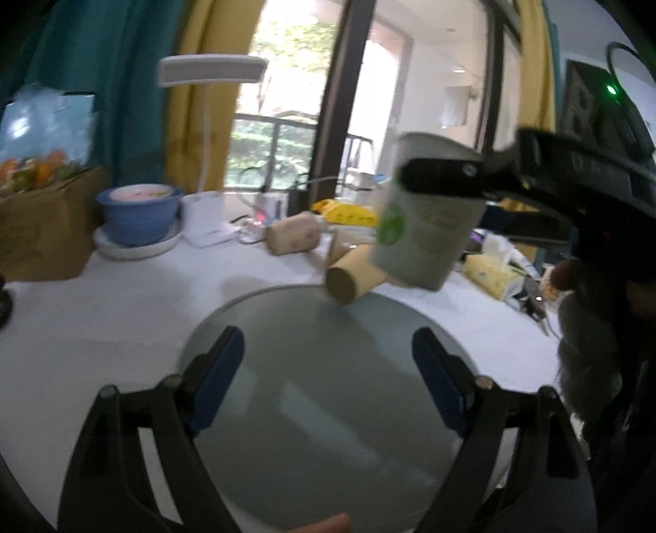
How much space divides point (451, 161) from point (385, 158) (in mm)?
2357

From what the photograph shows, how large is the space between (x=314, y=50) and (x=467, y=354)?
2.458m

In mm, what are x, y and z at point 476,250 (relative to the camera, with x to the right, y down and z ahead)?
(399, -41, 575)

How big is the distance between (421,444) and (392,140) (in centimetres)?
243.9

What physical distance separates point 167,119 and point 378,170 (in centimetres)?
215.8

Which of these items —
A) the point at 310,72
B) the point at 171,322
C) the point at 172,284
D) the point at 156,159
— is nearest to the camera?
the point at 171,322

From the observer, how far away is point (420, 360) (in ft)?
0.338

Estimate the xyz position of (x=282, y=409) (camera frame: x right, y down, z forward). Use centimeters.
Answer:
(-3.3, 11.2, 17.0)

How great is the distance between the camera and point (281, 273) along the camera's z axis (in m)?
0.375

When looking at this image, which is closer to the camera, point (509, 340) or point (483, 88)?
point (509, 340)

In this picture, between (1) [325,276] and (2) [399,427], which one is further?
(1) [325,276]

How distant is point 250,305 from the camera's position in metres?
0.284

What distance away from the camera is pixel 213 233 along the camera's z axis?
0.428 m

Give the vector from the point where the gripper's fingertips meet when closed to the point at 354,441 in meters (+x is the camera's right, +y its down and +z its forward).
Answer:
(0.022, 0.097, 0.022)

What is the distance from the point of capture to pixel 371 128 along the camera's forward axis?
212.8 centimetres

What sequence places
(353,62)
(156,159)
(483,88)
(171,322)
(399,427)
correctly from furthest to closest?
(483,88) → (353,62) → (156,159) → (171,322) → (399,427)

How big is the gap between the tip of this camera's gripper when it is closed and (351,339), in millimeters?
143

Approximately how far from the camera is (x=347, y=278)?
302 millimetres

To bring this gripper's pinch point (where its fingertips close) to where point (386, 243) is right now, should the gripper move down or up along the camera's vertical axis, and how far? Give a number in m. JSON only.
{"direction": "up", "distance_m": 0.047}

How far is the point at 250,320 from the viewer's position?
0.260 meters

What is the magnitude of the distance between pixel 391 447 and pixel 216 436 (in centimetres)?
13.0

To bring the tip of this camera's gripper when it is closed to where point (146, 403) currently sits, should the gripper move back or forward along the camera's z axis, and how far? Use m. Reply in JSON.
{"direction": "back", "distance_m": 0.072}

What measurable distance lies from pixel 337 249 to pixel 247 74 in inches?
11.74

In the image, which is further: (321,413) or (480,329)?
(480,329)

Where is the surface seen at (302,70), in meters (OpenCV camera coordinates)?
(-0.201, -1.710, 1.699)

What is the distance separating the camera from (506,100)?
88.1cm

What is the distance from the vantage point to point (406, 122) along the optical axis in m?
2.018
